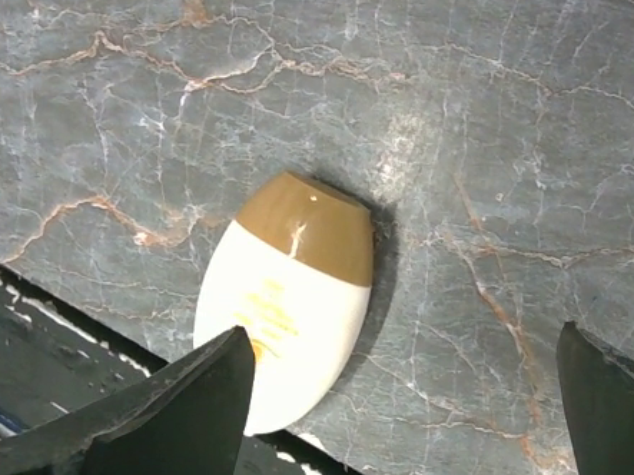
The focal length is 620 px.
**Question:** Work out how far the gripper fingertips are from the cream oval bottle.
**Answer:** 74 millimetres.

